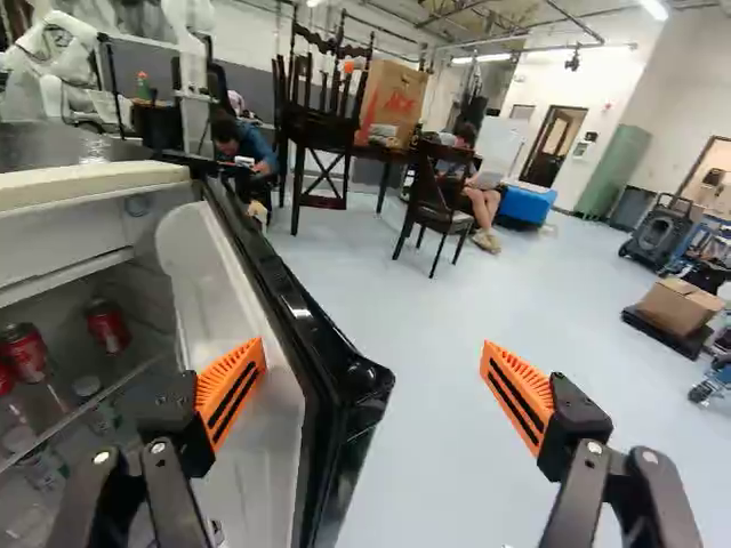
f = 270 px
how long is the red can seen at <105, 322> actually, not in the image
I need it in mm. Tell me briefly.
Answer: Maybe 120mm.
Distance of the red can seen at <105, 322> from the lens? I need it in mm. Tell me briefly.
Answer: Roughly 520mm.
